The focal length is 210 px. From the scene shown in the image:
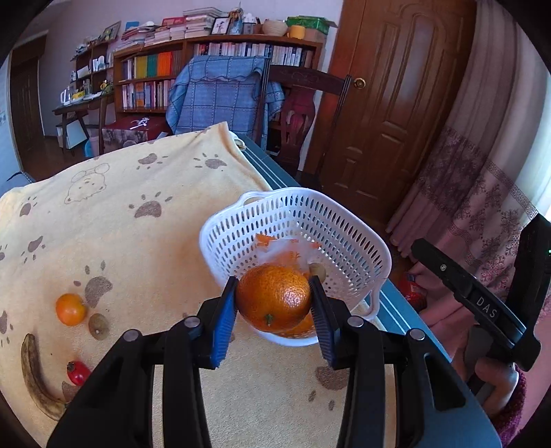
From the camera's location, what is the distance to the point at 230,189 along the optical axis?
0.353 m

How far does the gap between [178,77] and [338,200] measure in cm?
137.0

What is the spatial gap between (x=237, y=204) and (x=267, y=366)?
17.6 centimetres

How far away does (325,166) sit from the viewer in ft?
4.670

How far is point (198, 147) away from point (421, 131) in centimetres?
134.8

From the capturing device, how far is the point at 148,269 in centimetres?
22.5

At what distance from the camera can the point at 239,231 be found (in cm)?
24.7

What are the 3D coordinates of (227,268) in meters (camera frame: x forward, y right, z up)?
(0.236, -0.053, -0.047)

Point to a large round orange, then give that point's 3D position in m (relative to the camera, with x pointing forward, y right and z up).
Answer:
[274, 298], at (0.096, 0.000, -0.033)

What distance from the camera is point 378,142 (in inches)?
46.90

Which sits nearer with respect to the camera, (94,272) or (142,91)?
(94,272)

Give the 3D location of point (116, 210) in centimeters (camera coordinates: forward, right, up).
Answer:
(26.9, -24.9, 2.7)

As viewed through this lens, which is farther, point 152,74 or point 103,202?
point 152,74

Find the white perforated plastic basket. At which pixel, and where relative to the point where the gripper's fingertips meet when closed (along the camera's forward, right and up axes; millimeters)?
[296, 221], offset (156, 31, 43)

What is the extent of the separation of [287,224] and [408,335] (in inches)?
9.19

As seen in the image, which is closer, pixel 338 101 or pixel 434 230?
pixel 338 101

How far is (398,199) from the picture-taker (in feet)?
4.497

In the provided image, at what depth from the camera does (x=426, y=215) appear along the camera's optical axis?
104.3 centimetres

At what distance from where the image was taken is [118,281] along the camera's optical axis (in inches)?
7.97
